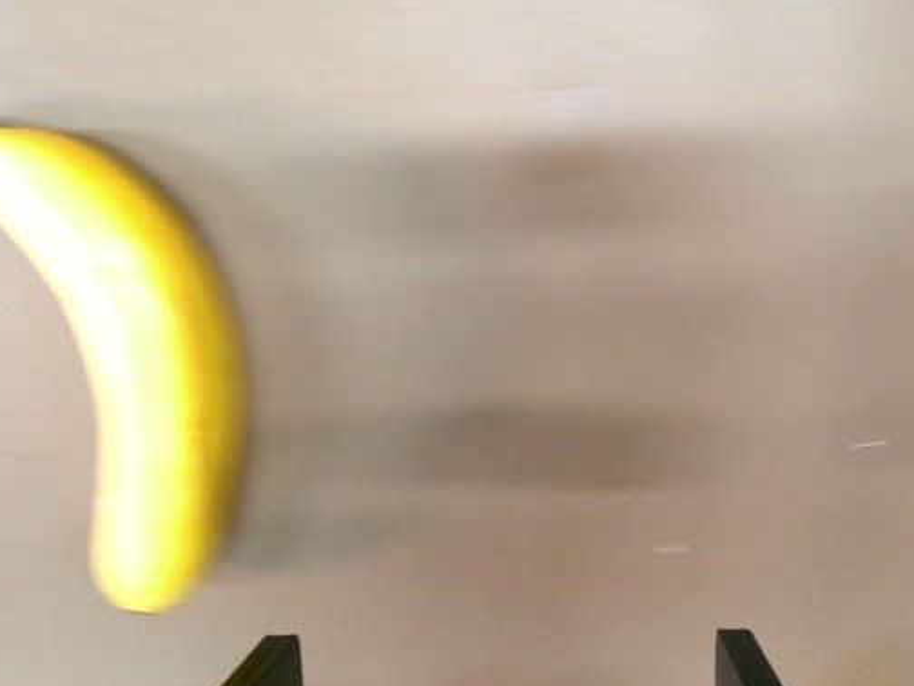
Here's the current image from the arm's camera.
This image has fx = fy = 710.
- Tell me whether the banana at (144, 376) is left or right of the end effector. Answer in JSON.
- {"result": "left"}
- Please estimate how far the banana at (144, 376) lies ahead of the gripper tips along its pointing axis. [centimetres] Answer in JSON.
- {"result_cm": 7}
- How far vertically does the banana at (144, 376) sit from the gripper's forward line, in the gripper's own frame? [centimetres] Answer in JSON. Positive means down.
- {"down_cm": -6}
